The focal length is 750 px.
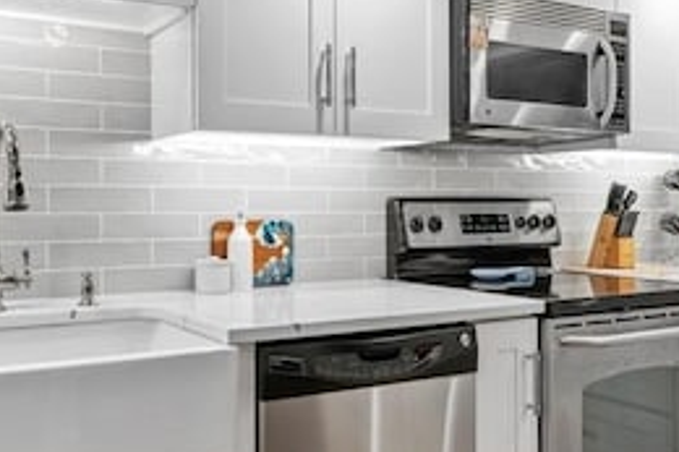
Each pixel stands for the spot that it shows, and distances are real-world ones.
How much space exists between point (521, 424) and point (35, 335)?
4.27 ft

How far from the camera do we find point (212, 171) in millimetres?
2295

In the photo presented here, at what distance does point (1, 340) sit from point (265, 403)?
2.17 ft

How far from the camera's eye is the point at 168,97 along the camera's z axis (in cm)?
205

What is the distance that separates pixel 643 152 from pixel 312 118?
1.64 metres

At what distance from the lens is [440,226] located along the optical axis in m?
2.75

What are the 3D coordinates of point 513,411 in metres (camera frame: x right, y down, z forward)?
(0.44, 0.49, 2.13)

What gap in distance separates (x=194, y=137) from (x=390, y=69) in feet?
2.08

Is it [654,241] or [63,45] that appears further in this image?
[654,241]

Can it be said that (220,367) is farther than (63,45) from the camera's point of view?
No

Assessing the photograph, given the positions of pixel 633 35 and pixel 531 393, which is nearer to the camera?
pixel 531 393

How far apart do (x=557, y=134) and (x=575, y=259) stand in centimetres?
72

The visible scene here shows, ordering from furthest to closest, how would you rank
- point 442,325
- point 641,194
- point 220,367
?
point 641,194 → point 442,325 → point 220,367

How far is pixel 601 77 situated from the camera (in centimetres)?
274

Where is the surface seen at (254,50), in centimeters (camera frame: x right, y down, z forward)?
(-24, -48, 202)

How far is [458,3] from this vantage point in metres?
2.44

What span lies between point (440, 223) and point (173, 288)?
3.31 ft

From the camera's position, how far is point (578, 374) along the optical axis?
2235 mm

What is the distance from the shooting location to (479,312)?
204 centimetres

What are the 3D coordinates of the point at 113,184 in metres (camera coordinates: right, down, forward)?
(-0.66, -0.12, 2.10)

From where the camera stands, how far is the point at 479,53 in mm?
2452

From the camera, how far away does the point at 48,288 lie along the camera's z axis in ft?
6.50

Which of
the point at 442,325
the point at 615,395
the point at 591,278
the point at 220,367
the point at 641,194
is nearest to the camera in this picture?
the point at 220,367
